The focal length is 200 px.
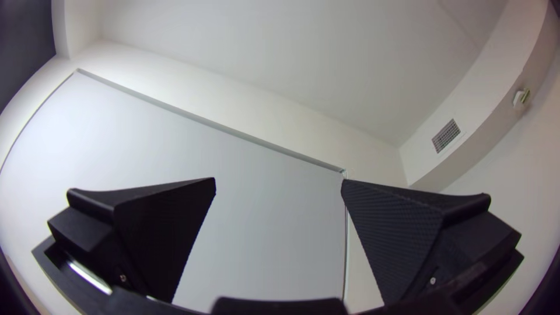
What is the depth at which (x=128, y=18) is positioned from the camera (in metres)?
0.88

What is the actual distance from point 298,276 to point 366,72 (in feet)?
3.28

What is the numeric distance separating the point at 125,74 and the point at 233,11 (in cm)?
70.8

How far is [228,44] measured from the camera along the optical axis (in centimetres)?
97.2

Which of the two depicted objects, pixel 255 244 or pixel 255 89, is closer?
pixel 255 244

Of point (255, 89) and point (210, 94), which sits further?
point (255, 89)

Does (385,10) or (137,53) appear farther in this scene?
(137,53)

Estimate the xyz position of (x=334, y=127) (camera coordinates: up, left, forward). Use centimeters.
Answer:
(3.5, -33.3, 117.2)

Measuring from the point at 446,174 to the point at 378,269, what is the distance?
4.678ft

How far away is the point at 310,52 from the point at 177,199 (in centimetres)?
99.3

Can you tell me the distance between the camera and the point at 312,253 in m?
0.67

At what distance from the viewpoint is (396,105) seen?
1.06m

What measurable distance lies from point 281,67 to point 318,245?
87.3cm

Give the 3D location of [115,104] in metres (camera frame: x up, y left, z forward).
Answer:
(0.148, 0.830, 0.757)

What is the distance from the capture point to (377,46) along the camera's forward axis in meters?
0.84

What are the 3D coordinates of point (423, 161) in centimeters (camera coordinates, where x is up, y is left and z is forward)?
(-18.4, -95.0, 105.7)

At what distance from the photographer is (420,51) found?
0.80 m

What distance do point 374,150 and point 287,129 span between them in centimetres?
61.5

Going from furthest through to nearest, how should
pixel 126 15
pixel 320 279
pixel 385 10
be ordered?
pixel 126 15 > pixel 385 10 > pixel 320 279

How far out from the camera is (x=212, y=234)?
60.0 centimetres

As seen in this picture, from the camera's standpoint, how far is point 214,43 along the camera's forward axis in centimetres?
97.7

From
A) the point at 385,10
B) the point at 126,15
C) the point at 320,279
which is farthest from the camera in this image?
the point at 126,15

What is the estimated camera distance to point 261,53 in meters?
0.99
